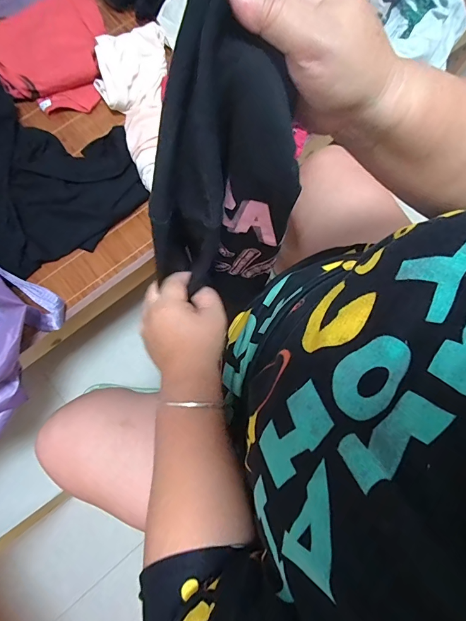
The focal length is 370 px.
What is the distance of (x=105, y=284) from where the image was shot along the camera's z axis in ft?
2.137

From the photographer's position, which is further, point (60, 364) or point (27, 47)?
point (60, 364)

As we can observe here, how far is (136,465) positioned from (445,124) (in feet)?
1.516

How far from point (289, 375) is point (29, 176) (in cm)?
64.0

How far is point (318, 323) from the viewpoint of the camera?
0.891ft

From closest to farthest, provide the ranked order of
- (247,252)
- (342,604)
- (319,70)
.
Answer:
(342,604)
(319,70)
(247,252)

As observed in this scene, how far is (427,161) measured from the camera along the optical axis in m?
0.251

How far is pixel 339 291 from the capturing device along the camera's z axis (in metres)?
0.276

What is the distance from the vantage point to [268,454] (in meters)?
0.212

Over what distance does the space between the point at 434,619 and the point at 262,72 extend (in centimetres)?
25.2

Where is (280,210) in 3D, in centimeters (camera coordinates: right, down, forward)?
(3.4, -7.3, 26.7)

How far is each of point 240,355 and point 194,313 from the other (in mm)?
71

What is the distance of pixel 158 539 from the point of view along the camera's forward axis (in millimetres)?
289

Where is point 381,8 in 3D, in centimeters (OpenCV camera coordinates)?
(30.4, -61.9, 73.4)

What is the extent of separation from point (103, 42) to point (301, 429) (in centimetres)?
84.6

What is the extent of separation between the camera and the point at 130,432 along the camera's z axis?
479 mm

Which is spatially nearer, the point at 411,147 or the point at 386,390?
the point at 386,390

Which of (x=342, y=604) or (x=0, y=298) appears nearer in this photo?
(x=342, y=604)

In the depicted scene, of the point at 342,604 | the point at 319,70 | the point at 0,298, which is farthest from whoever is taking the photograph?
the point at 0,298

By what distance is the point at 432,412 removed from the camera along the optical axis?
0.176 m

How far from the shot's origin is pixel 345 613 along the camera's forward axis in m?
0.154

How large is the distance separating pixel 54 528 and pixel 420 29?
153.6 centimetres

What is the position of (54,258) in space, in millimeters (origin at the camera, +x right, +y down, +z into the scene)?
(-323, -95, 660)
